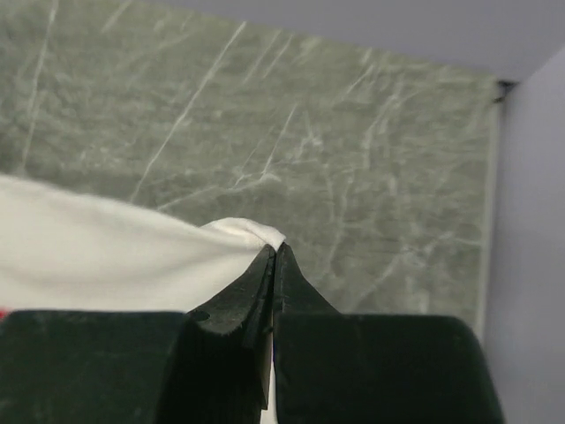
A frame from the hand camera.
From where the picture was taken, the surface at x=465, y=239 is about 38 cm away.
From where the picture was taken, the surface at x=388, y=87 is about 43 cm away.
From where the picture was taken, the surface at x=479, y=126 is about 42 cm away.
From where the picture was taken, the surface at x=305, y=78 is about 42 cm away.
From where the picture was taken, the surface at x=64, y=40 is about 42 cm away.
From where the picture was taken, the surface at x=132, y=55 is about 42 cm away.
